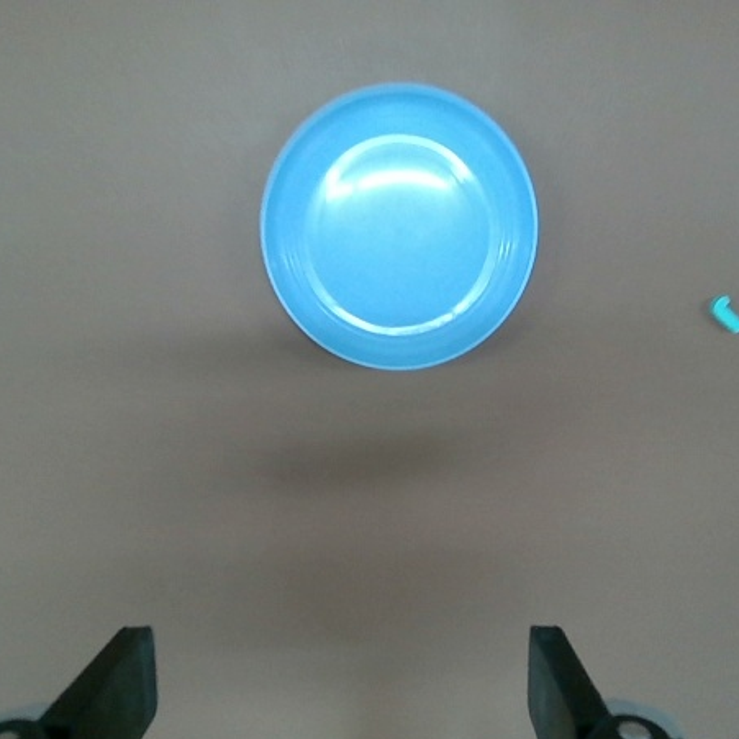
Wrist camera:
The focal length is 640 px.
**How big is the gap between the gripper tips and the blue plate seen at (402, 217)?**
359 millimetres

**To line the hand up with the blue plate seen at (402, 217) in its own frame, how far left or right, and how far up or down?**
23 millimetres right / 169 millimetres up

